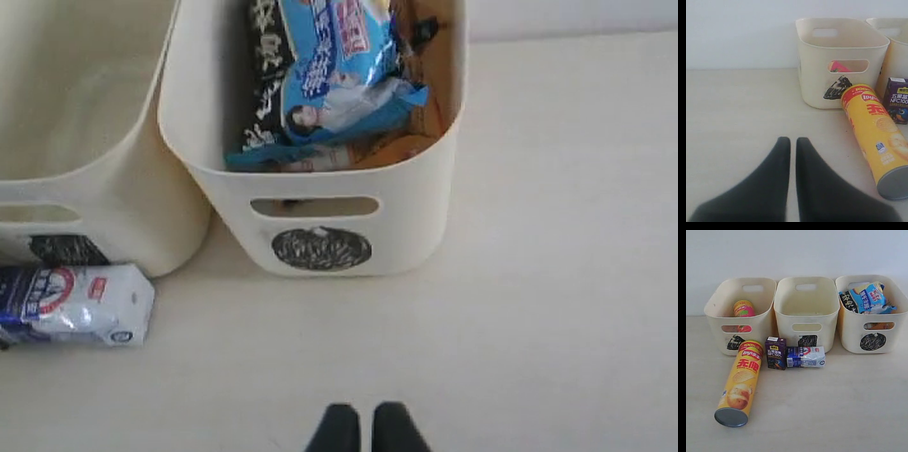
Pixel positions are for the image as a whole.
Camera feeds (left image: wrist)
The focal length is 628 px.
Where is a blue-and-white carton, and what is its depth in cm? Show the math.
Pixel: (67, 304)
Opposite edges: (66, 267), (66, 341)
Size in pixels = 341 - 267 = 74 px
Real size ≈ 5.2 cm
Depth = focal length × real size / size in pixels = 628 × 5.2 / 74 = 44.1 cm
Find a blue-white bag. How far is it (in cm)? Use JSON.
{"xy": [343, 66], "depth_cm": 41.1}
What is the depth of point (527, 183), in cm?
49.2
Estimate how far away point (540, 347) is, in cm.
43.1
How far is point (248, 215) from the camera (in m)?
0.389
